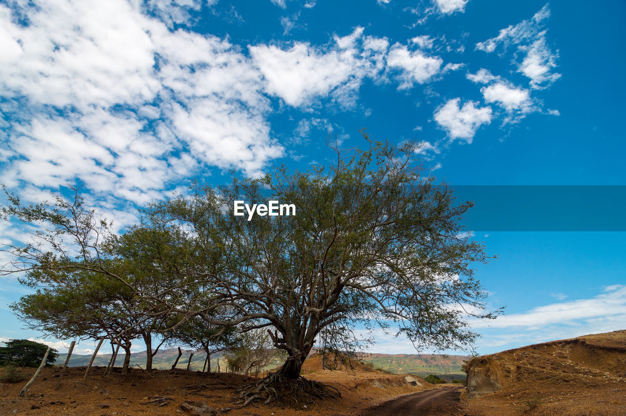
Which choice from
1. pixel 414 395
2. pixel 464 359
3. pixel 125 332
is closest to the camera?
pixel 125 332

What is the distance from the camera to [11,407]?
10.3 meters

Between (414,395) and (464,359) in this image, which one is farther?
(414,395)

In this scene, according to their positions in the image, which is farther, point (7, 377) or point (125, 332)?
point (7, 377)

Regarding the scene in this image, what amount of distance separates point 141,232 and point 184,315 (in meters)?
4.87

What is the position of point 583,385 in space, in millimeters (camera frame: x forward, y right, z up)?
(12133, 11198, -7347)

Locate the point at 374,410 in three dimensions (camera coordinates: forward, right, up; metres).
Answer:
(14.16, 2.99, -9.80)

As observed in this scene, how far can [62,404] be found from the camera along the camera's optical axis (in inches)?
433

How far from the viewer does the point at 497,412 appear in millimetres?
12234

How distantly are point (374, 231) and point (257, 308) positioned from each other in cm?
807

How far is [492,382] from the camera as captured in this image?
54.9 feet

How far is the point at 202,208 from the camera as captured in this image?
51.3 ft

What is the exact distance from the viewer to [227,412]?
11.4 meters

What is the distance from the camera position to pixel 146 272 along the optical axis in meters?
13.0

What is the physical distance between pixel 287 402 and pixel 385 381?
1901 cm

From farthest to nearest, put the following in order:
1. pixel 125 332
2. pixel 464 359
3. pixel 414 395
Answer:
pixel 414 395, pixel 464 359, pixel 125 332

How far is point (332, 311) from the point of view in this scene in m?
15.5

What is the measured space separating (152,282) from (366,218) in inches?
390

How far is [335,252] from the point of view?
12.6 meters

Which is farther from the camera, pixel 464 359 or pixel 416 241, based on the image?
pixel 464 359

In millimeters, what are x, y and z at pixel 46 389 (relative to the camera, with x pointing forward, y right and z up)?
(12594, -11455, -7794)

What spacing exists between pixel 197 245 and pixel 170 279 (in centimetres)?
179

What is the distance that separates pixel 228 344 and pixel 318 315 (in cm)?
1179
